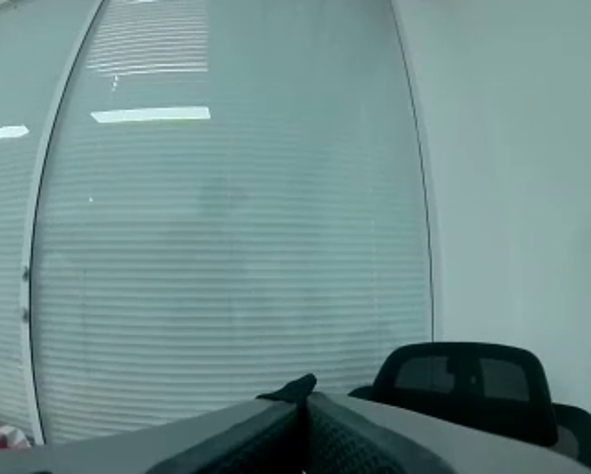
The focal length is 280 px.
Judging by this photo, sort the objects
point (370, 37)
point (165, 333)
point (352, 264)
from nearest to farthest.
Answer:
1. point (165, 333)
2. point (352, 264)
3. point (370, 37)

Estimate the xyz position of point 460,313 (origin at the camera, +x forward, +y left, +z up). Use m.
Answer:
(0.705, -0.479, -0.220)

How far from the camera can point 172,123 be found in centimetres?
72.8

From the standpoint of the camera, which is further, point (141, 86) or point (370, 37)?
point (370, 37)

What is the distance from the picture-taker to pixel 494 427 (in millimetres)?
364

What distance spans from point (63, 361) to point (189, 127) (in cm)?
71.8

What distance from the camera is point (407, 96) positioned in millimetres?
866

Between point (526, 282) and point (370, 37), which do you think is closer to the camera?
point (526, 282)

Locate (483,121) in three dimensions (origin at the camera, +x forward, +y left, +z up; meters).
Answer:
(0.809, -0.647, 0.411)

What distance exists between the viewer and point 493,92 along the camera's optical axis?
2.573 ft

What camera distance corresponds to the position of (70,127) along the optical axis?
685 millimetres

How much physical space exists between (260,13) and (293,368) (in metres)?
1.163

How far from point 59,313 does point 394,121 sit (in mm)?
1127

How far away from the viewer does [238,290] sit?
67.0cm

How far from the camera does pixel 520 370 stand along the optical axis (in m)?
0.360

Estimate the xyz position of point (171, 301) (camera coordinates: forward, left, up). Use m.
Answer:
(0.640, 0.308, -0.155)

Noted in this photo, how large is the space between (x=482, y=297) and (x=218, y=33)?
1.194 metres

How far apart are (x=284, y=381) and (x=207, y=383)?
7.52 inches

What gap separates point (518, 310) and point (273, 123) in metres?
0.896

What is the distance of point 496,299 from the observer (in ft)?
2.284

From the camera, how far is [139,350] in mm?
603

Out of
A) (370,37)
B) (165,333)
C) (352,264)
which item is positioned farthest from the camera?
(370,37)
